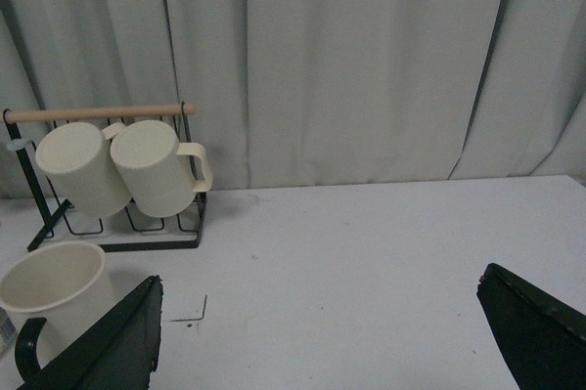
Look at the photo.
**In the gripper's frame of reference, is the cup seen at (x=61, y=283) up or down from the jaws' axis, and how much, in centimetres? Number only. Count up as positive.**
-22.2

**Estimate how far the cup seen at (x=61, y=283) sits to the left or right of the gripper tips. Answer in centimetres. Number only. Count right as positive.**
-23.4

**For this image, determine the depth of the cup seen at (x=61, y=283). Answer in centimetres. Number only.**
41.1

